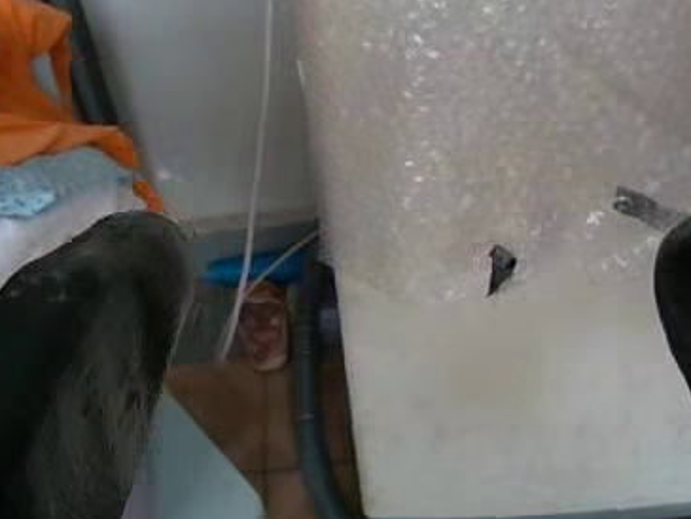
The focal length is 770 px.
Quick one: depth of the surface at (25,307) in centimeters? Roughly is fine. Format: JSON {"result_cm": 7}
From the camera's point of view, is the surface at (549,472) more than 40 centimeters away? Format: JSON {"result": true}
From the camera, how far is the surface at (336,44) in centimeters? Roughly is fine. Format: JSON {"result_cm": 44}
